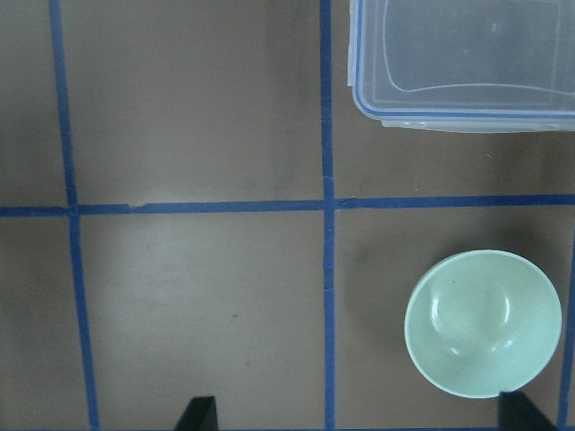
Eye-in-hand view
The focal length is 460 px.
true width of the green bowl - 13.3 cm.
